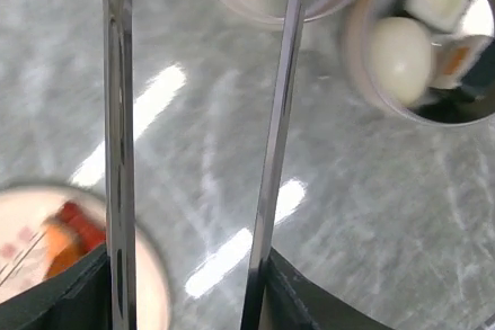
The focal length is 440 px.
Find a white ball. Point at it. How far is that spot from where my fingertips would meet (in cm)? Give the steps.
Where the fingertips would meet: at (189, 250), depth ≈ 14.9 cm
White ball: at (400, 53), depth ≈ 28.5 cm
Ahead = object depth - fingertip depth = 28.5 - 14.9 = 13.6 cm
Right of the fingertips ≈ 13.2 cm
Down from the fingertips ≈ -11.1 cm
Total distance = sqrt(ahead^2 + right^2 + down^2) = sqrt(13.6^2 + 13.2^2 + (-11.1)^2) = 22.0 cm
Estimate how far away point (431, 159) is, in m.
0.348
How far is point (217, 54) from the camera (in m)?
0.333
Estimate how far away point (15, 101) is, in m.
0.349
